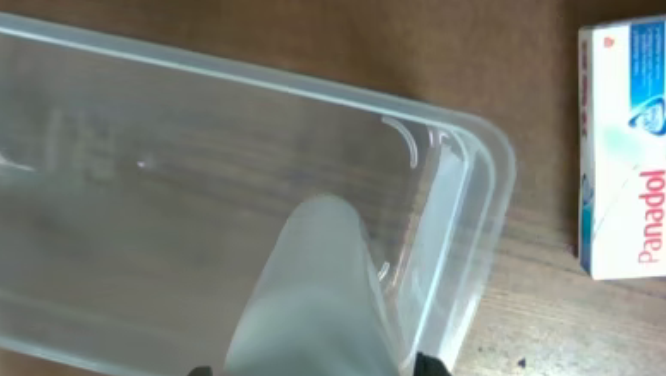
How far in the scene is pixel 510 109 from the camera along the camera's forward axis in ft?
0.958

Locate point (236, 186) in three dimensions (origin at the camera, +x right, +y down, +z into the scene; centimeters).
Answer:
(-5.4, -0.1, 30.5)

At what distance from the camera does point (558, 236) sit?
0.308 meters

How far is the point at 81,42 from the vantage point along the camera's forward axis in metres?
0.289

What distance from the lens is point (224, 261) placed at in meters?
0.317

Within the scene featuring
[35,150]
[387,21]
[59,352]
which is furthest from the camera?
[59,352]

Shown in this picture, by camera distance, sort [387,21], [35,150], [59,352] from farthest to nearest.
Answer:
[59,352]
[35,150]
[387,21]

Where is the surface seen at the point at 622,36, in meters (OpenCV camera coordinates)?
(0.127, -0.067, 0.258)

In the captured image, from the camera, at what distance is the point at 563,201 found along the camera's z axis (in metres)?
0.303

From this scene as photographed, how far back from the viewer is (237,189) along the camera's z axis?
0.306m

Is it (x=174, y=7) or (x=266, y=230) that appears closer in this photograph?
(x=174, y=7)

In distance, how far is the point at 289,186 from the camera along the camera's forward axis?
0.999ft

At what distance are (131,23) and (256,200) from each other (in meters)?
0.115

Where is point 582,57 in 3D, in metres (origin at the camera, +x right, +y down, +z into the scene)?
(0.118, -0.062, 0.275)

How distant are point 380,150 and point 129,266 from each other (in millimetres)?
161

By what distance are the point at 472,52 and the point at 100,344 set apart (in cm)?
27.4

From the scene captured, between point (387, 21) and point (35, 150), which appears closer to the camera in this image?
point (387, 21)

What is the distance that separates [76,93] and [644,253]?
0.996 ft

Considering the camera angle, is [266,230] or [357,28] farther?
[266,230]

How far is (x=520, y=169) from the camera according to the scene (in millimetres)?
299

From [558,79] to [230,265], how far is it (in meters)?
0.199

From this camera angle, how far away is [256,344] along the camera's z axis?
99 mm

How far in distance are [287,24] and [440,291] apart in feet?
0.547
